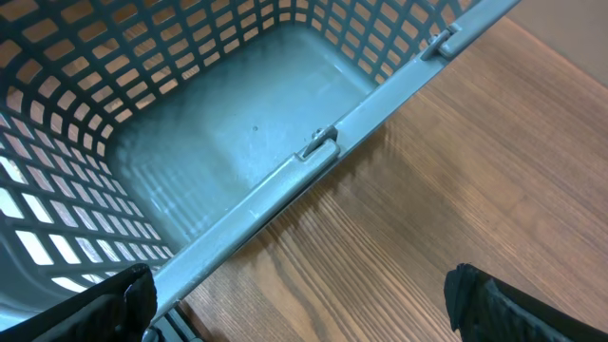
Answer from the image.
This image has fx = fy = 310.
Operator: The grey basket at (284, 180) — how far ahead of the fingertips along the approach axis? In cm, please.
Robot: 7.5 cm
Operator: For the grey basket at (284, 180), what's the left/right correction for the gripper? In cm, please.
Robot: Left by 1.1 cm
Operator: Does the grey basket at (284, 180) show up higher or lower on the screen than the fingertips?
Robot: Higher
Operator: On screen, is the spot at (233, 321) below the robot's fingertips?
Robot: Yes
